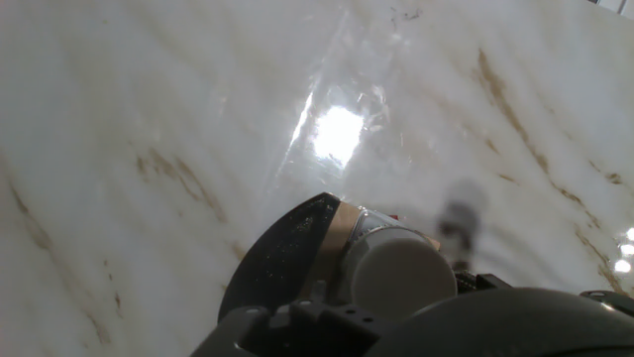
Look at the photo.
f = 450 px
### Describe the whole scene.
A glossy white surface with brown marble-like veins fills most of the view, with a bright light reflected in it. At the bottom are dark gripper parts, a rounded grey cylindrical piece, and a flat black and tan piece with a curved edge. A clear, shiny film seems to lie on part of the surface.

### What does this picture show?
It shows a close view from a gripper's camera of a shiny white marbled surface with brown veins, with dark equipment and a round grey piece along the bottom.

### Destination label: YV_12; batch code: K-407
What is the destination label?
The destination label is YV_12.

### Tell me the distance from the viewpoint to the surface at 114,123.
roughly 31.0 centimeters

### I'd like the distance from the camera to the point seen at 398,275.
roughly 20.7 centimeters

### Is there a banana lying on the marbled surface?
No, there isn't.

